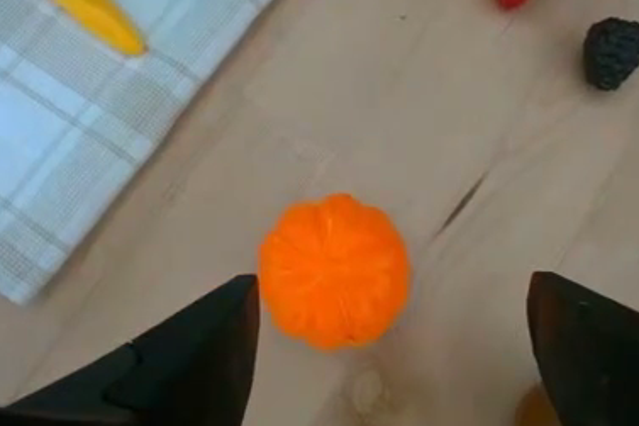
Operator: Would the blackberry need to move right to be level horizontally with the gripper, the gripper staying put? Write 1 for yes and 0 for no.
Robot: 0
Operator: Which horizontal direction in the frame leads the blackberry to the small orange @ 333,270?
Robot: left
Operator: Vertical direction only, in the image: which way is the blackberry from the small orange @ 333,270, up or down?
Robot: up
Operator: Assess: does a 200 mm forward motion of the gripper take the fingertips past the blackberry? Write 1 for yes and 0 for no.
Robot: 1
